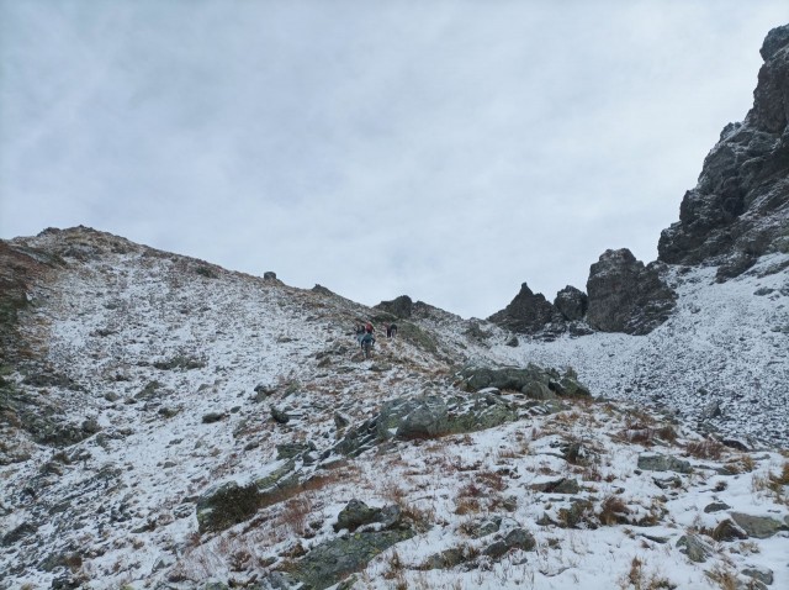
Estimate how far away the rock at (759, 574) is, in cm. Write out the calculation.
Opposite edges: (742, 569), (773, 581)
Real size ≈ 39.9 cm
Size in pixels = √((773 - 742)² + (581 - 569)²) = 33 px
Focal length ≈ 520 px
Depth = focal length × real size / size in pixels = 520 × 39.9 / 33 = 628.7 cm
